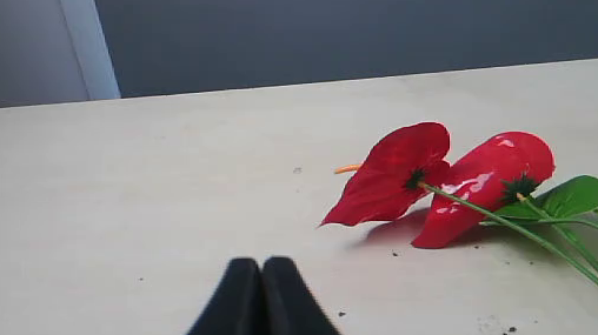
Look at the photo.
Okay, and how long is the blooms?
A) 4.1 inches
B) 11.6 inches
C) 6.9 inches
-> A
